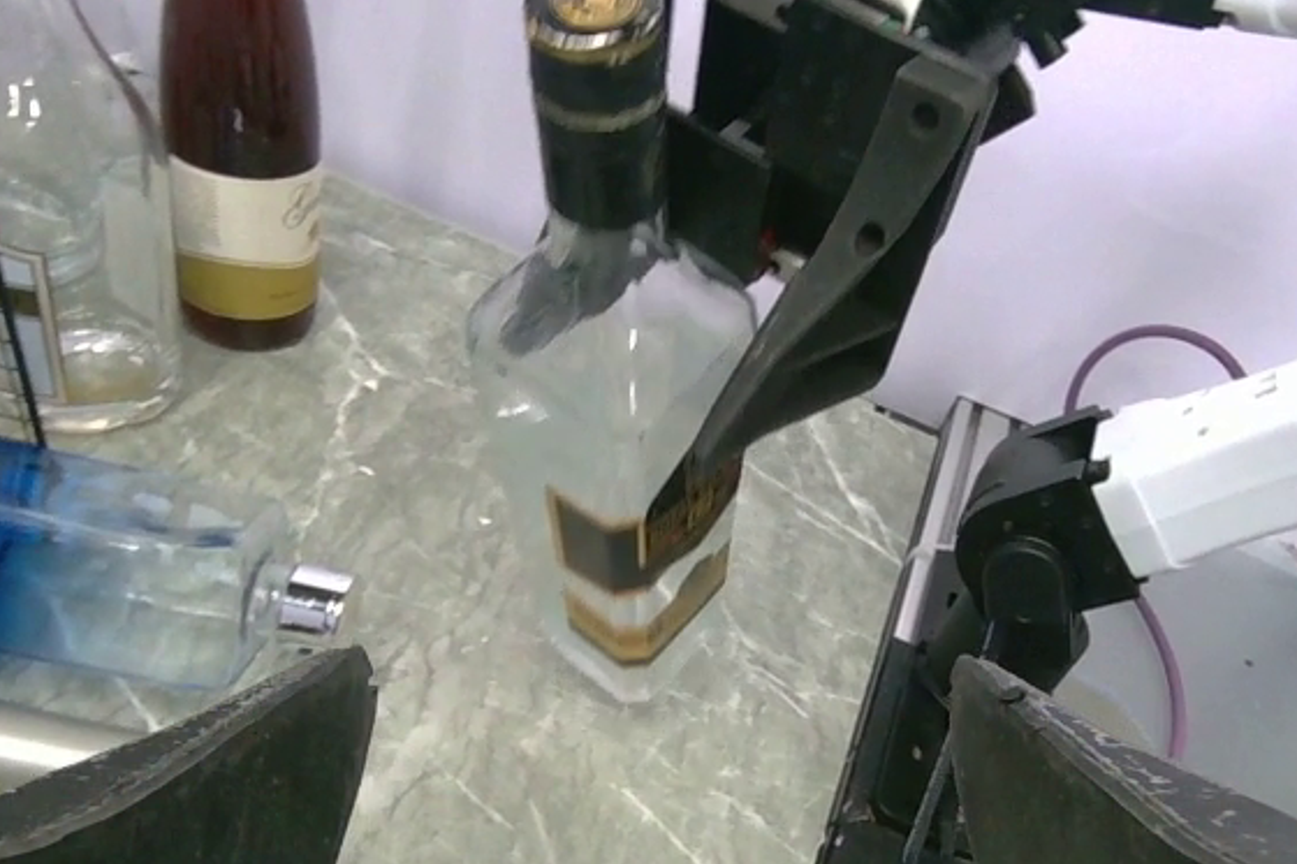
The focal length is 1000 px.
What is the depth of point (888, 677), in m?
0.510
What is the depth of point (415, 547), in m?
0.488
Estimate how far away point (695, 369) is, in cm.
27.1
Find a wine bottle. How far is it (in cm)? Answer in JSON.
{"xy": [617, 320], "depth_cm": 25.7}
